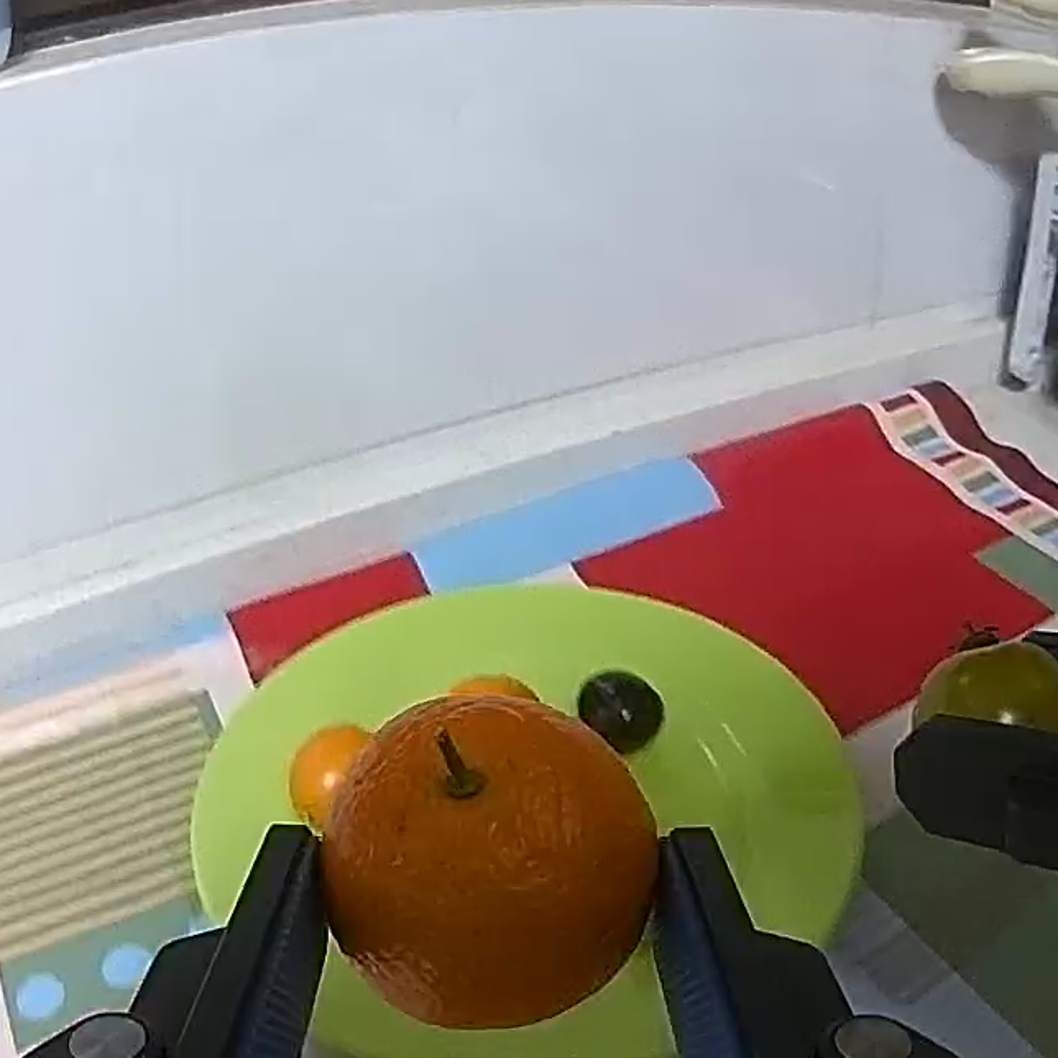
Comparing the large orange and the rack, the more distant object is the rack.
The large orange is roughly 3.8 centimetres across.
The straight-line distance between the large orange located at [485, 797] and the tomato located at [991, 685] is 8.5 centimetres.
The nearer to the camera, of the lime-green plate and the tomato, is the tomato.
